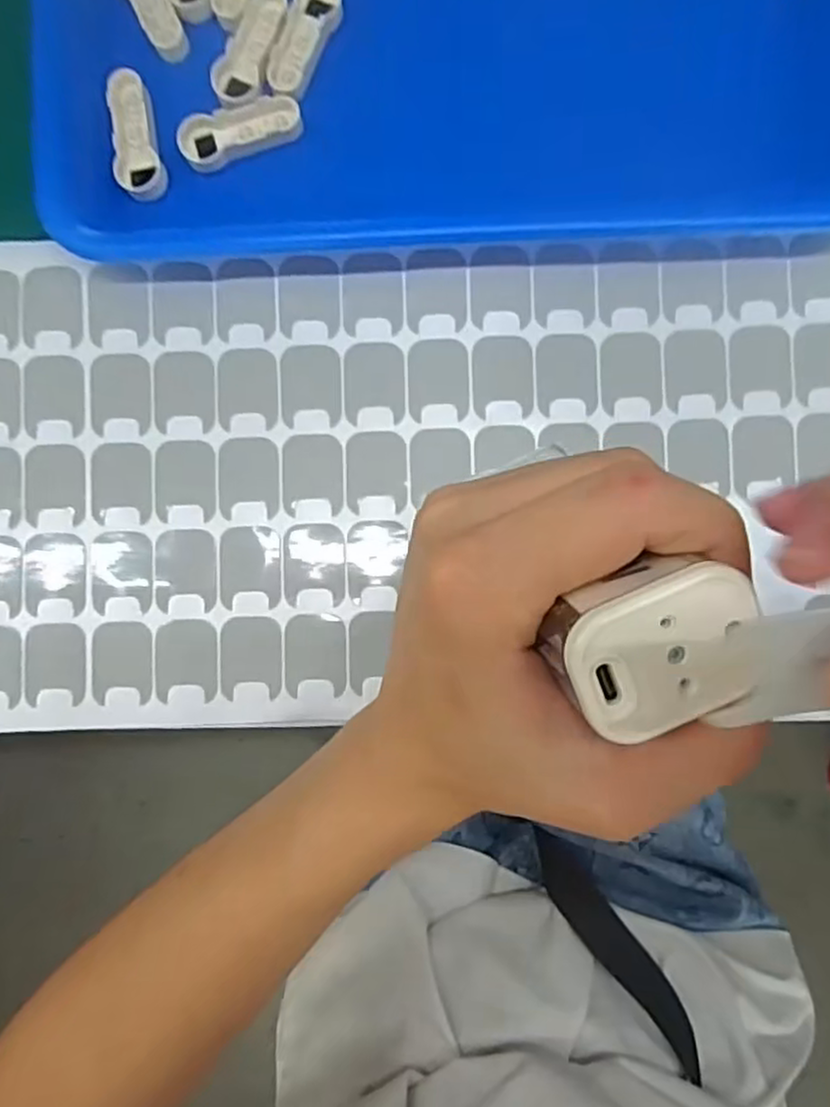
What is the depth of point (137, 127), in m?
0.29
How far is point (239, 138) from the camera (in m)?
0.29
